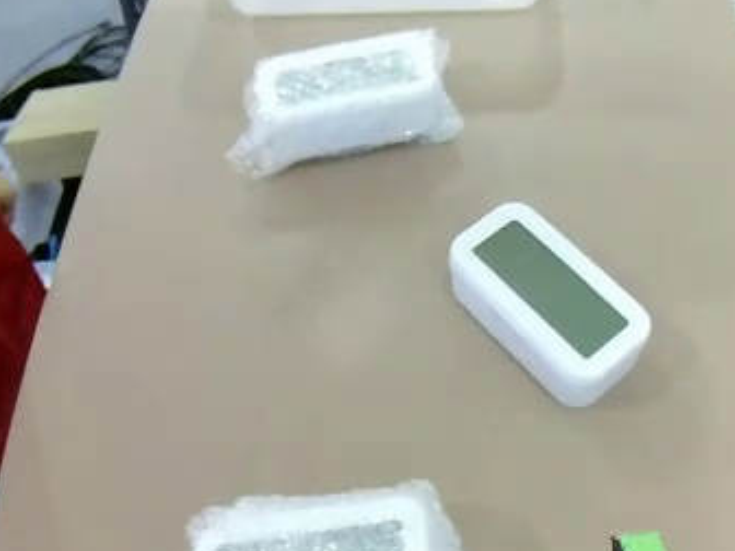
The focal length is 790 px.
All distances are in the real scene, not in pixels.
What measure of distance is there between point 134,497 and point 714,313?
420mm

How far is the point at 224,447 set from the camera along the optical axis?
20.13 inches

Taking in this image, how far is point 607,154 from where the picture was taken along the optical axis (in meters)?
0.61

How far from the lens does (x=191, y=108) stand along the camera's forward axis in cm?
69.1

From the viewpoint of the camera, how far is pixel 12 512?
1.634ft

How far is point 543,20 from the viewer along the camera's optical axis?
70.9 centimetres

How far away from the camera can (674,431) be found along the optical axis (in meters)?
0.48

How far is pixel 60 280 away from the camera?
0.60m

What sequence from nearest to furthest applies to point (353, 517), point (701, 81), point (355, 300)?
1. point (353, 517)
2. point (355, 300)
3. point (701, 81)

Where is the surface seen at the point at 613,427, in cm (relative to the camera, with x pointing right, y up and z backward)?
(15.9, -9.7, -49.1)

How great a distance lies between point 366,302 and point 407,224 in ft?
0.24

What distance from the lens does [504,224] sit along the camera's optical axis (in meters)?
0.53

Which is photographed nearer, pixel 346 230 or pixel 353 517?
pixel 353 517

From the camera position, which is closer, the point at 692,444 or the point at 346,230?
the point at 692,444

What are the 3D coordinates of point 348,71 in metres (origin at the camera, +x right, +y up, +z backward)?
(-0.015, 0.161, -0.613)

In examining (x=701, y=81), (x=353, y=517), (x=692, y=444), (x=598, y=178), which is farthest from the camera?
(x=701, y=81)

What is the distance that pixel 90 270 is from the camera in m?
0.60

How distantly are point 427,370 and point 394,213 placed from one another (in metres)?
0.14

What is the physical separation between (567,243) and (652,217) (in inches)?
4.21

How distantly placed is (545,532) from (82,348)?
0.35 m

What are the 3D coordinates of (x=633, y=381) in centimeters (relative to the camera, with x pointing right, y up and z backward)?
(17.7, -6.9, -50.7)

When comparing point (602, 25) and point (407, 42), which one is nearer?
point (407, 42)

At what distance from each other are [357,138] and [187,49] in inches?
9.22
